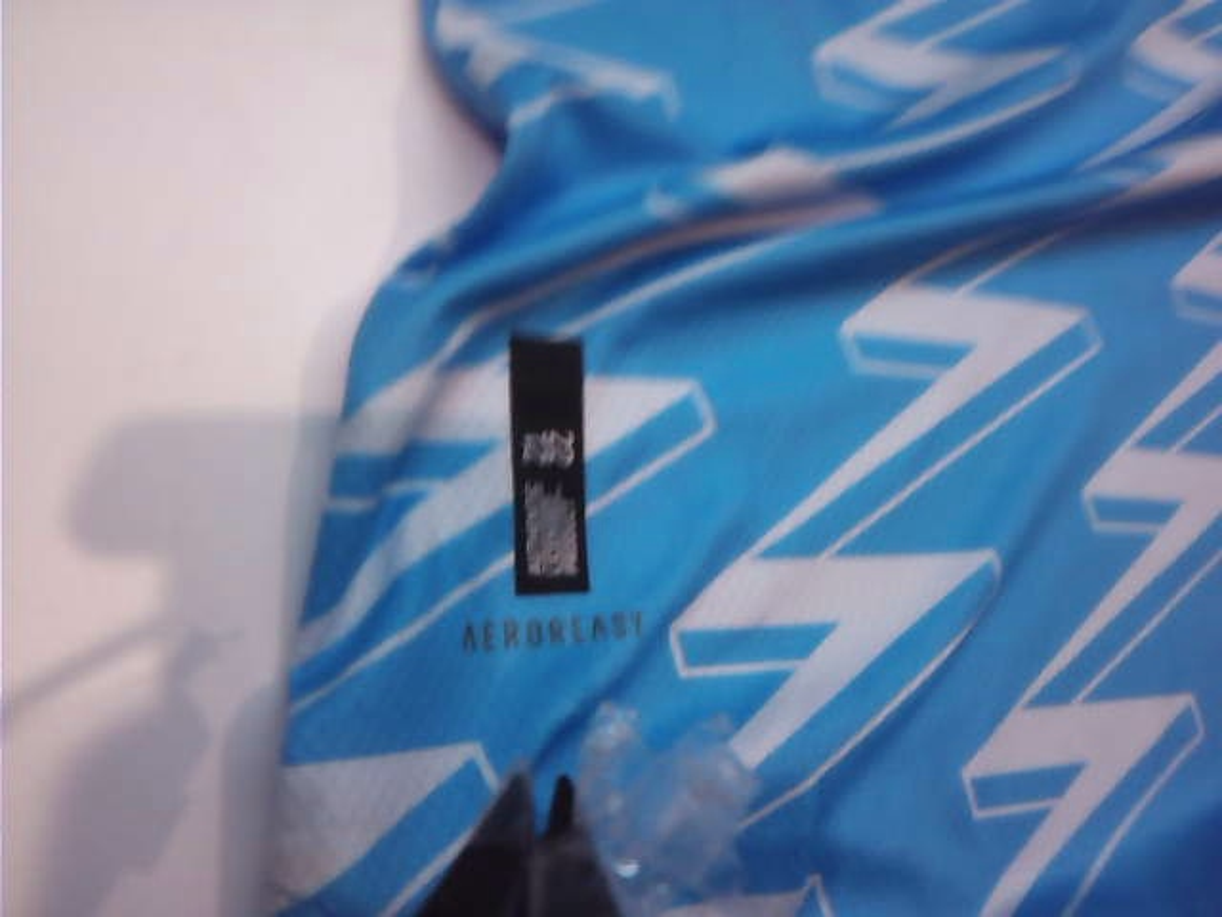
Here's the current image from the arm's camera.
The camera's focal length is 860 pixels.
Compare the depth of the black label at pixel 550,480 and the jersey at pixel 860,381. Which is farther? The jersey
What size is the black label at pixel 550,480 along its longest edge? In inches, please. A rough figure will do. 2 in
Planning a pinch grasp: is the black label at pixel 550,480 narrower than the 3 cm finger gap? Yes
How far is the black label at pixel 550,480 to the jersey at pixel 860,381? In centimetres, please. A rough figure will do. 9 cm
